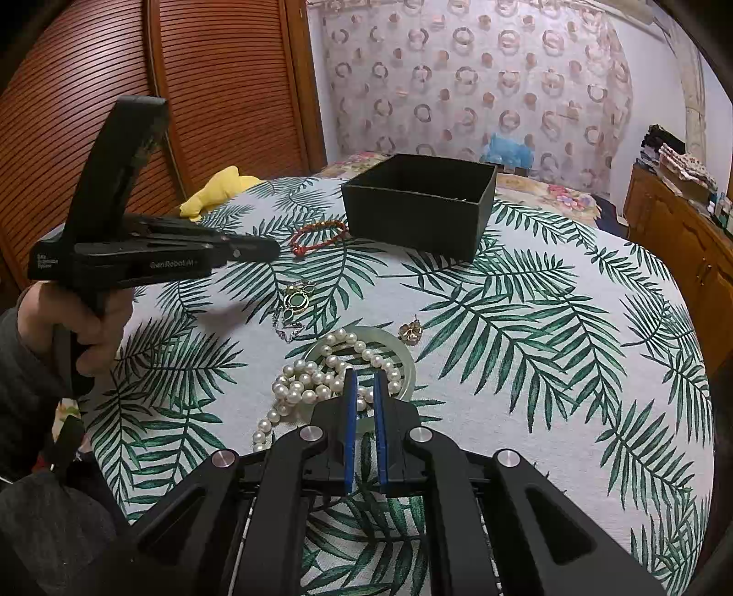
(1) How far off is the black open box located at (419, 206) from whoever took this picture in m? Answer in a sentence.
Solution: It's about 0.219 metres away.
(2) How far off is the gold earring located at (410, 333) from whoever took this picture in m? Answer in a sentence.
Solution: It's about 0.181 metres away.
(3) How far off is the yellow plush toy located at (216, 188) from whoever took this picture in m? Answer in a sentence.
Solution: It's about 0.648 metres away.
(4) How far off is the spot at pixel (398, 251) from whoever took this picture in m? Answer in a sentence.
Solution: It's about 0.255 metres away.
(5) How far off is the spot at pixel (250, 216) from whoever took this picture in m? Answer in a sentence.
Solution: It's about 0.367 metres away.
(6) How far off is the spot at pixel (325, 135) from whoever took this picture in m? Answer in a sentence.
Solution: It's about 2.137 metres away.
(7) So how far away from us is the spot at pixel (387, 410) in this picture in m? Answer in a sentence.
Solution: The depth is 0.093 metres.
